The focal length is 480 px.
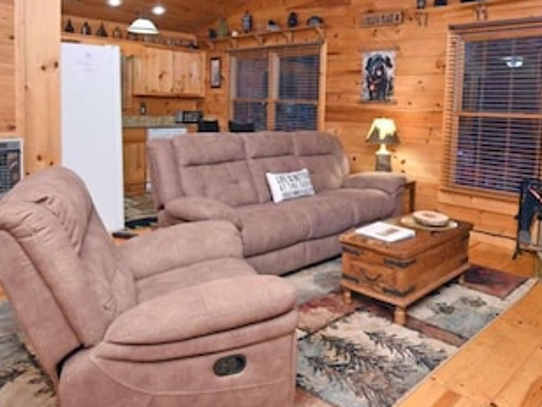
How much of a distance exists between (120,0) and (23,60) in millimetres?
2718

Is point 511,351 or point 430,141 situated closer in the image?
point 511,351

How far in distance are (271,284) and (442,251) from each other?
1.63 meters

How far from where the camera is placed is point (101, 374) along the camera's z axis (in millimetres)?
1577

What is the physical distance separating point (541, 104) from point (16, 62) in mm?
4169

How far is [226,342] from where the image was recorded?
166 cm

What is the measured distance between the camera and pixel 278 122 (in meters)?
6.28

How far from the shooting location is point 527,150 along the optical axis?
402cm

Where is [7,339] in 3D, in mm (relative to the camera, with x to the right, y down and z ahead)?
(-1310, 658, 2654)

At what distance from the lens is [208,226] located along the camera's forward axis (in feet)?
8.90

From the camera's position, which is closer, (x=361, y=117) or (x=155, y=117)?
(x=361, y=117)

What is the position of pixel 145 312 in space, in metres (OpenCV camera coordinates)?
(-0.39, 0.33, 1.62)

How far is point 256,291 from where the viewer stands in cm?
170

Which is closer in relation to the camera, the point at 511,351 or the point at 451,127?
the point at 511,351

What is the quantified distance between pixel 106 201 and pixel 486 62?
372cm

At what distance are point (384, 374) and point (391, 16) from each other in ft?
12.3

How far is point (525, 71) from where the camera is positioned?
393 cm

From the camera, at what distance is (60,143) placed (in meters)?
3.89

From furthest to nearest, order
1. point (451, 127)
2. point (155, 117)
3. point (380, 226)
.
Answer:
1. point (155, 117)
2. point (451, 127)
3. point (380, 226)

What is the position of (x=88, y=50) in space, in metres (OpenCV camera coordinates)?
(-1.55, -1.34, 4.12)

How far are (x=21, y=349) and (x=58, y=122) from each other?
185cm

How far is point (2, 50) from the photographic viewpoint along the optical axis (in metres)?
3.38

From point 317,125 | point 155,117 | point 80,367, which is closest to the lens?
point 80,367
